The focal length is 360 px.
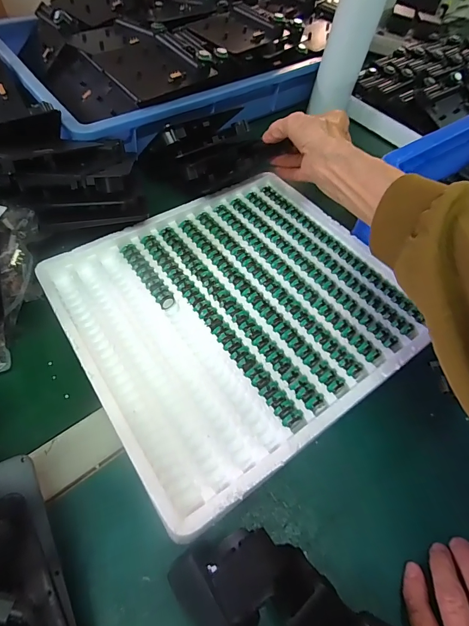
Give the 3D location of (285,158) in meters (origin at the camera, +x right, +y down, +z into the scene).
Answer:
(0.061, -0.188, 0.425)

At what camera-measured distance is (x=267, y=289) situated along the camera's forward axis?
0.372 metres

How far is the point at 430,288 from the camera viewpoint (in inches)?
9.86

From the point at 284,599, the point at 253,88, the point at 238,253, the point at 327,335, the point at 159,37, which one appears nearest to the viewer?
the point at 284,599

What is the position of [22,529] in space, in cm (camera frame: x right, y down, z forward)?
(-13.0, 13.1, 22.3)

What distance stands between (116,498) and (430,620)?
0.742 ft

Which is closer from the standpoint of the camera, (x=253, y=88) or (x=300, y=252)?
(x=300, y=252)

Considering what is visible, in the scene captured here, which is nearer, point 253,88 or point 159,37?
point 159,37

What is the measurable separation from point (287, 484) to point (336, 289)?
0.192 metres

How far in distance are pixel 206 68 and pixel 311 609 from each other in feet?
1.917

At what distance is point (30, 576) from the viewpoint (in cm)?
21.9

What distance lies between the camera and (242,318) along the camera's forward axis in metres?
0.349

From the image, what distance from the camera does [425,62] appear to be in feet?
2.244

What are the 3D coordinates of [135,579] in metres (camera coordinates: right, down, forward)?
(-0.069, 0.183, 0.260)

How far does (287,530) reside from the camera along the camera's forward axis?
28.5 centimetres

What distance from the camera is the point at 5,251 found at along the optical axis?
0.332 metres

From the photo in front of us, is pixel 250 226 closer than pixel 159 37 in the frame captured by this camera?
Yes

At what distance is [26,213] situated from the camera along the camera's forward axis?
0.367m

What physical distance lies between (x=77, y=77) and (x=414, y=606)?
28.91 inches

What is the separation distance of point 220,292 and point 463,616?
28.5cm

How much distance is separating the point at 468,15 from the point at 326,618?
153.7 cm

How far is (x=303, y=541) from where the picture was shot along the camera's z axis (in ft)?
0.927

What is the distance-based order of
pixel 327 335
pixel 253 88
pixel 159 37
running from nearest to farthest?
pixel 327 335
pixel 159 37
pixel 253 88
